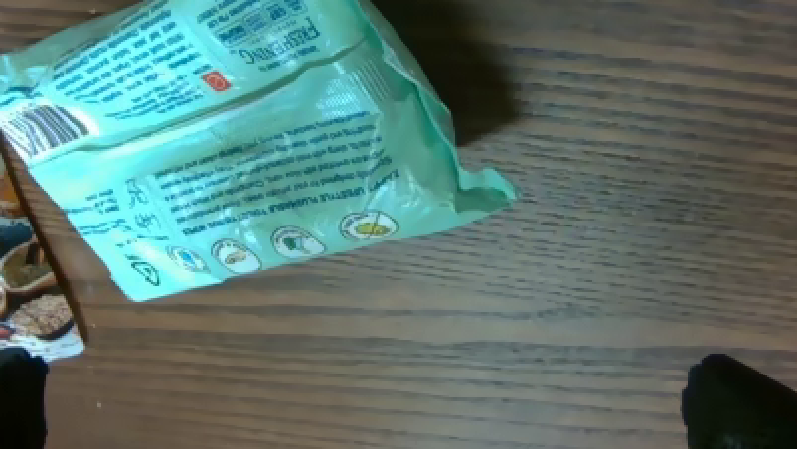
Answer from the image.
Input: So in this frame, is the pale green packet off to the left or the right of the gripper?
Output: Left
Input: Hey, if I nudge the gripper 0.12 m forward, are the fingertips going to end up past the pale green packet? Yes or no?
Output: Yes
